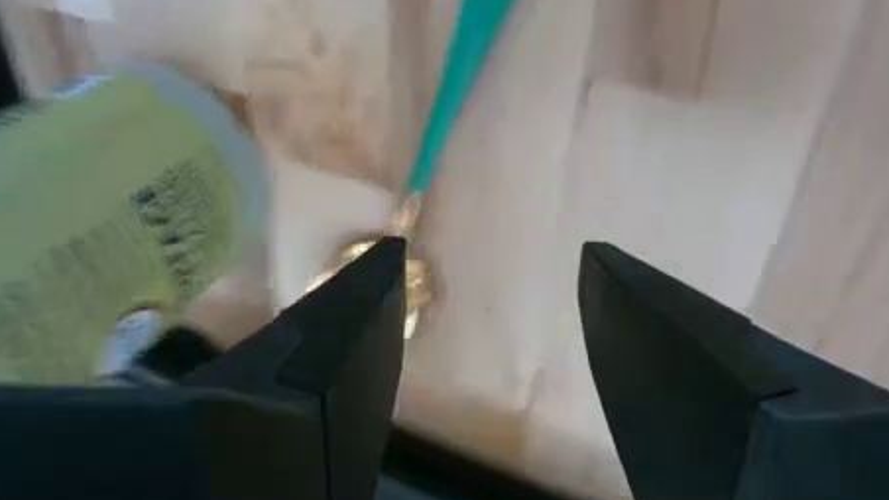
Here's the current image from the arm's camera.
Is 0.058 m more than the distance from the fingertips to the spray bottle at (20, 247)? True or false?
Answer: false
